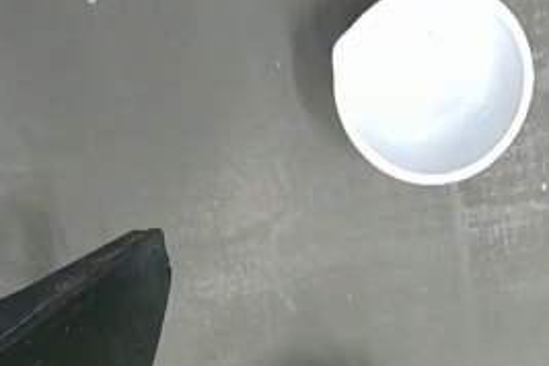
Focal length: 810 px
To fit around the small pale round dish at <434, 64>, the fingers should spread 6.5 centimetres.
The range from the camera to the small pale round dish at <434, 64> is 26.3 centimetres.
